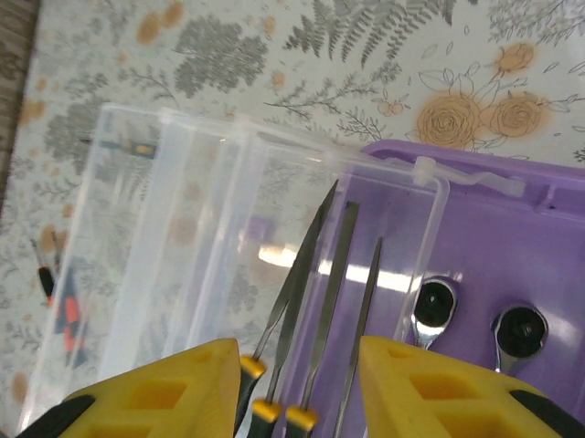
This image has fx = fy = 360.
| the purple floor at pixel (539, 247) camera range | 21.1 centimeters |
| measured distance the lid at pixel (184, 247) to the purple floor at pixel (539, 247) | 21.3 centimeters |
| depth to the lid at pixel (184, 247) | 21.5 centimeters |
| foreground pick, the spot at pixel (558, 65) vs the spot at pixel (374, 328) | The spot at pixel (374, 328) |
| the spot at pixel (159, 358) depth | 21.8 centimeters |
| front-most of the spot at pixel (140, 291), the spot at pixel (438, 362) | The spot at pixel (438, 362) |
| straight-line distance the spot at pixel (352, 369) to the spot at pixel (330, 255) | 5.9 centimeters |
